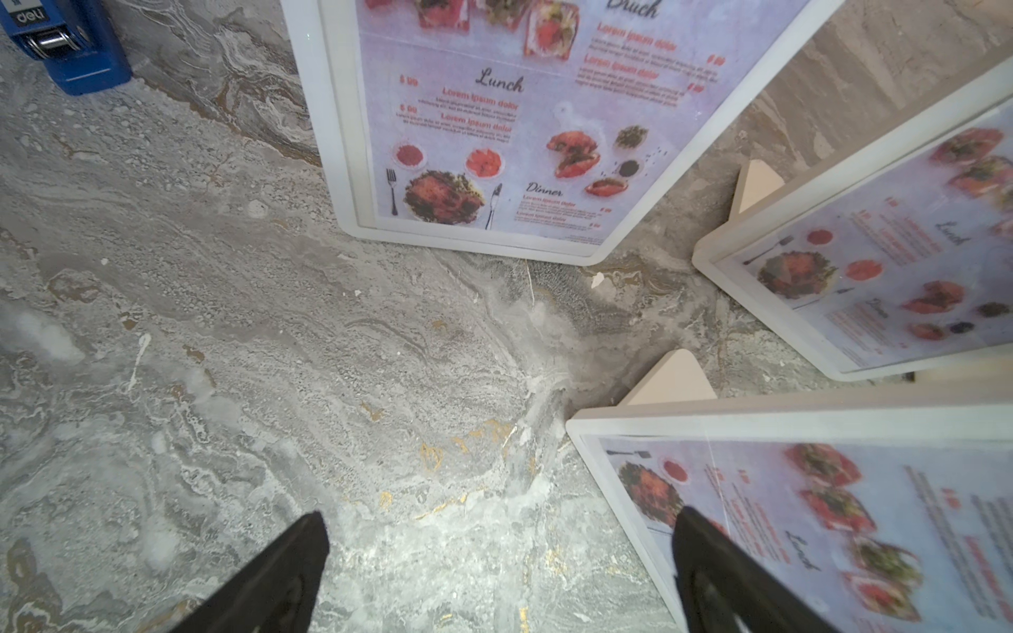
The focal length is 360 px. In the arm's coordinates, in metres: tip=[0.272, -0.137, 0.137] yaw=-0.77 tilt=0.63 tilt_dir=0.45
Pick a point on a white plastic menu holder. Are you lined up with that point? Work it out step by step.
White plastic menu holder: at (532, 113)
Where the gripper would land if it went straight down: (448, 437)
Gap right in the image ~ 0.020 m
Gap up in the image ~ 0.131 m
Image right, in the arm's axes = (cos(yaw), sin(yaw)) = (cos(-0.77), sin(-0.77)) = (0.718, -0.696)
Image up, in the arm's axes = (-sin(yaw), cos(yaw)) = (0.696, 0.718)
Move = gap right * image right + gap up * image up = 0.020 * (0.718, -0.696) + 0.131 * (0.696, 0.718) = (0.106, 0.080) m
Goal = tip + move = (0.272, -0.137) + (0.106, 0.080) = (0.378, -0.057) m
Length of the move = sqrt(0.106**2 + 0.080**2) = 0.133 m
Lined up (within 0.02 m)? 0.133 >= 0.02, so no
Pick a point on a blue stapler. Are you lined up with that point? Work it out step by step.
Blue stapler: at (79, 69)
Where the gripper would land if it went straight down: (448, 437)
Gap right in the image ~ -0.187 m
Gap up in the image ~ 0.179 m
Image right, in the arm's axes = (cos(yaw), sin(yaw)) = (cos(-0.77), sin(-0.77)) = (0.718, -0.696)
Image up, in the arm's axes = (-sin(yaw), cos(yaw)) = (0.696, 0.718)
Move = gap right * image right + gap up * image up = -0.187 * (0.718, -0.696) + 0.179 * (0.696, 0.718) = (-0.010, 0.259) m
Goal = tip + move = (0.272, -0.137) + (-0.010, 0.259) = (0.262, 0.122) m
Length of the move = sqrt((-0.010)**2 + 0.259**2) = 0.259 m
Lined up (within 0.02 m)? 0.259 >= 0.02, so no
